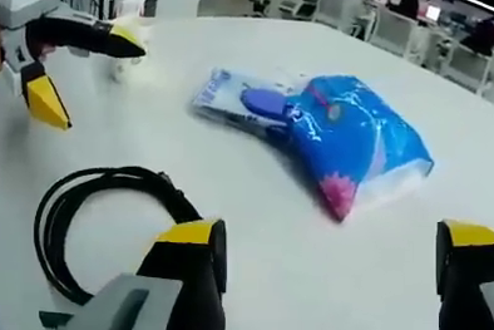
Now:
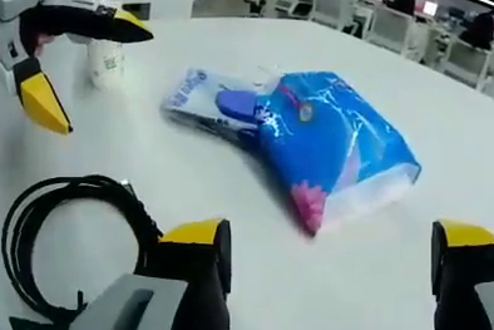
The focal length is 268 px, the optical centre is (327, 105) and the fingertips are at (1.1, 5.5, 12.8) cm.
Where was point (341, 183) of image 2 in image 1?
[370, 174]
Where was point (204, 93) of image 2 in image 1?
[231, 91]
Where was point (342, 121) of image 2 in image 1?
[370, 120]
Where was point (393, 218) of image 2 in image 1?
[409, 208]
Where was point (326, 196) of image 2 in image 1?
[356, 185]
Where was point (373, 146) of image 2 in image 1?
[395, 142]
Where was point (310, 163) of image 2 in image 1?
[339, 157]
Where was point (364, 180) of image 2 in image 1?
[387, 172]
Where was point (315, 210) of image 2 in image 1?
[345, 198]
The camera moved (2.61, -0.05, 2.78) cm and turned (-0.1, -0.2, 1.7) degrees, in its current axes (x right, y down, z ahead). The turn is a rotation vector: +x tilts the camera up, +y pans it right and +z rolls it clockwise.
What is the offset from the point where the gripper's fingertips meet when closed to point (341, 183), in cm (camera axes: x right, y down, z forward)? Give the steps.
Same point in image 1: (370, 174)
Lens distortion: small
With the camera's turn undone = (370, 174) rotated by (0.1, 0.2, -1.7) degrees = (373, 172)
Parallax in x = 373 - 341 = 32 px
Pixels from centre = 373 - 327 = 46 px
Depth = (focal length · move right - pixels from centre · move ahead) / parallax = (268 · 2.61 - 46 · 2.78) / 32 = (699.48 - 127.88) / 32 = 571.6 / 32 = 17.9 cm
Right of the camera = (x - centre x) · depth / focal length = (341 - 327) · 17.9 / 268 = 0.9 cm
Down from the camera = (y - centre y) · depth / focal length = (183 - 105) · 17.9 / 268 = 5.2 cm
Offset = (right, down, depth) - fingertips = (0.9, 5.2, 17.9) - (1.1, 5.5, 12.8) = (-0.2, -0.3, 5.1) cm
Between the fingers? no
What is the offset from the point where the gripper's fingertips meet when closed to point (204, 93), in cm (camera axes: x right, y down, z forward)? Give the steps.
Same point in image 1: (231, 91)
Lens distortion: too large to triangulate
Depth by eye ≈ 31.9 cm
Right of the camera ≈ -15.9 cm
Down from the camera ≈ -1.6 cm
Offset = (right, down, depth) - fingertips = (-15.9, -1.6, 31.9) - (1.1, 5.5, 12.8) = (-17.0, -7.1, 19.1) cm
Between the fingers? no
